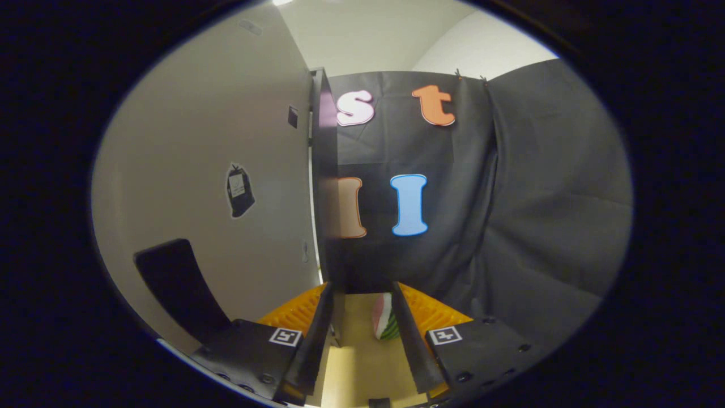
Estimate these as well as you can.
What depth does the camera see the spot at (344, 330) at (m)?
0.559 m
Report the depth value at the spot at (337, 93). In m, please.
0.740 m
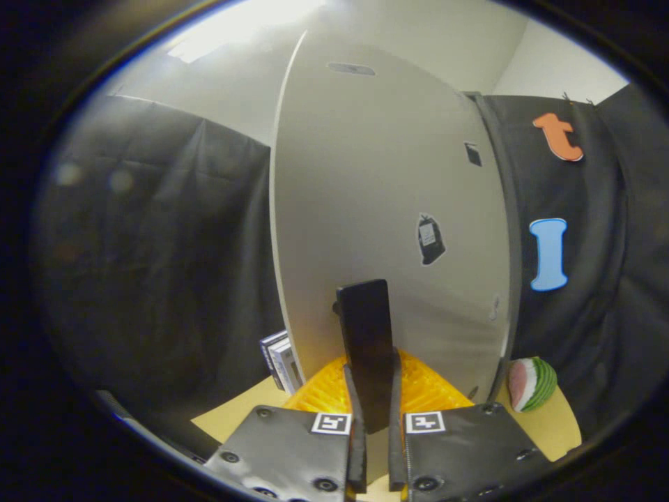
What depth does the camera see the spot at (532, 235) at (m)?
0.578 m
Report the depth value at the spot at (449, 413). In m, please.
0.060 m
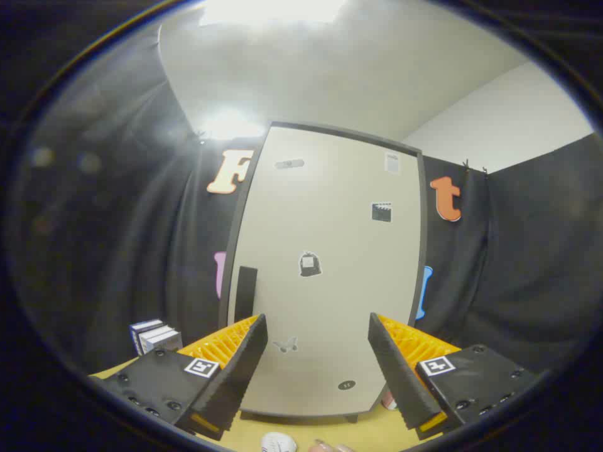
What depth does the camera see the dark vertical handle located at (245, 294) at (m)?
0.330 m
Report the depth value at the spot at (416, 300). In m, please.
0.360 m
